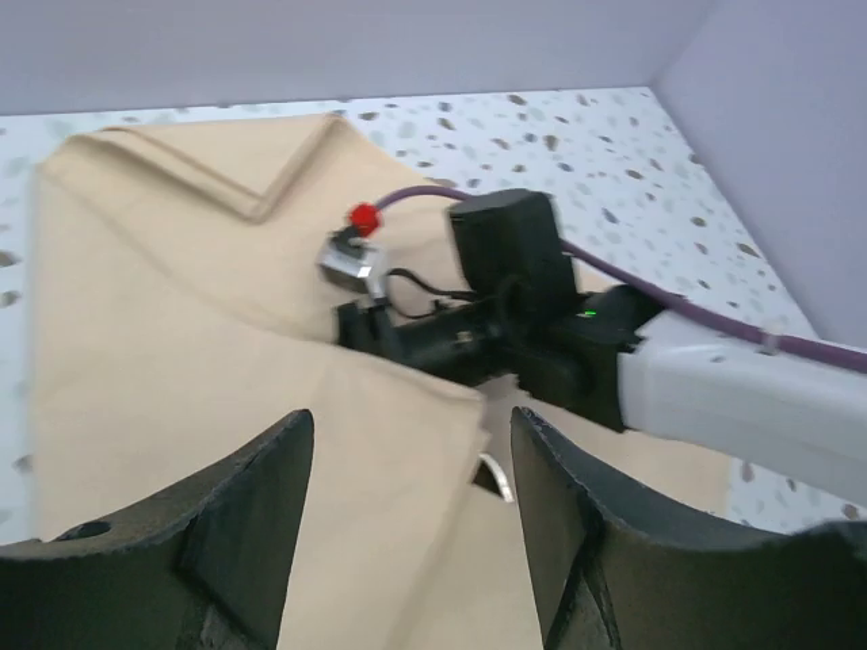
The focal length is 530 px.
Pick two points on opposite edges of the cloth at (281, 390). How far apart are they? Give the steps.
True size ≈ 25.8 cm
Edge pixels: (33, 405), (441, 381)
Size in pixels = sqrt((441 - 33)^2 + (405 - 381)^2) = 409 px
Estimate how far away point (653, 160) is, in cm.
63.3
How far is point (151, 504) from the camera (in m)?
0.08
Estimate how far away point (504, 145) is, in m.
0.56
